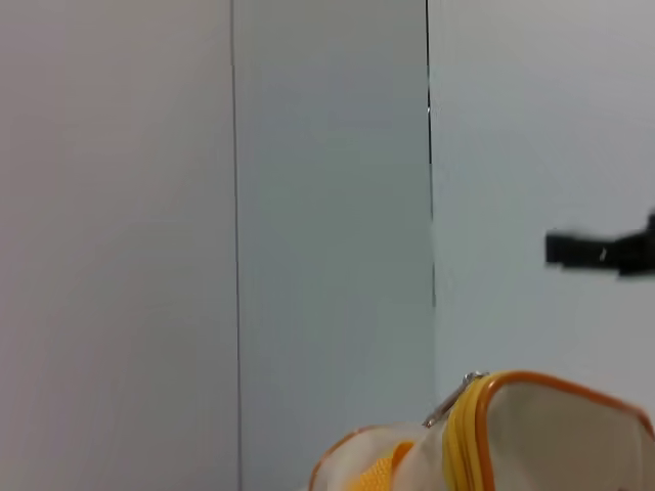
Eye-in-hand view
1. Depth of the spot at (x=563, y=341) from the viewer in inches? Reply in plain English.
The z-distance from the camera to the spot at (x=563, y=341) is 32.4 inches.
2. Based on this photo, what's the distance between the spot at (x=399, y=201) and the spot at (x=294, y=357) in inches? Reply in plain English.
Between the spot at (x=399, y=201) and the spot at (x=294, y=357), the distance is 11.9 inches.
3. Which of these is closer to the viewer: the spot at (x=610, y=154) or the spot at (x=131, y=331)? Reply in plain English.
In this photo, of the spot at (x=610, y=154) and the spot at (x=131, y=331), the one closer to the camera is the spot at (x=131, y=331).
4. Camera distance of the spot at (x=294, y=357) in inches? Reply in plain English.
The spot at (x=294, y=357) has a depth from the camera of 25.9 inches.
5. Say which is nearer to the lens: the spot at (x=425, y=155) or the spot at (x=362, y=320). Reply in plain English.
When the spot at (x=425, y=155) and the spot at (x=362, y=320) are compared by distance to the camera, the closer is the spot at (x=362, y=320).
